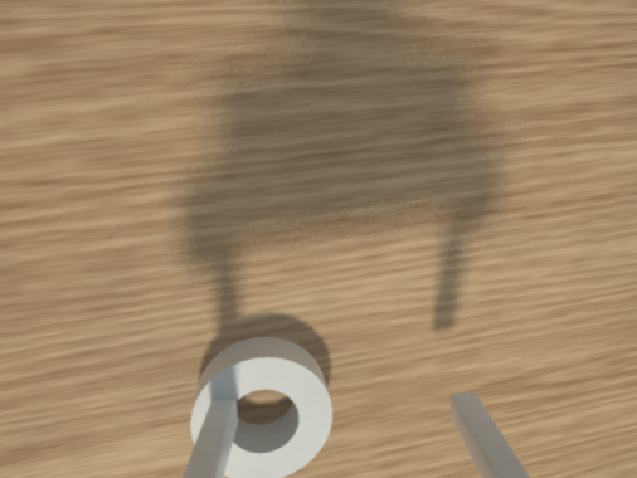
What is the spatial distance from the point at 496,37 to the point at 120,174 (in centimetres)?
17.4

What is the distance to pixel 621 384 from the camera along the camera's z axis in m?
0.236

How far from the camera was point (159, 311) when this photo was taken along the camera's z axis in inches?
7.21

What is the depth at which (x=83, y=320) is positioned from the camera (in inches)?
7.04

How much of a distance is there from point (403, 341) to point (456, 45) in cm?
14.1

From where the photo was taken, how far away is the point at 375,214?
18.9 cm

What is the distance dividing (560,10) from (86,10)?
0.200 meters

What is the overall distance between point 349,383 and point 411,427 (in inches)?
1.77

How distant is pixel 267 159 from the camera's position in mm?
175

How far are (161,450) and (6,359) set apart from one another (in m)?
0.081

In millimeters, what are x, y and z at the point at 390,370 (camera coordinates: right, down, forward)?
(37, 67, 210)

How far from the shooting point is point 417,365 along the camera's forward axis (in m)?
0.212

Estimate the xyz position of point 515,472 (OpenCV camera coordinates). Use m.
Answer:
(0.064, 0.076, 0.135)

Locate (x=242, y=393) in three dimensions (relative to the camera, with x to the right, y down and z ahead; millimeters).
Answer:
(-33, 67, 178)

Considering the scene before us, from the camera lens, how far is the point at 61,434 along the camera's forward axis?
19.0 cm

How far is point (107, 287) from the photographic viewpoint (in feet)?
0.581

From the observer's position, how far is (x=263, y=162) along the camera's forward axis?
17.5cm
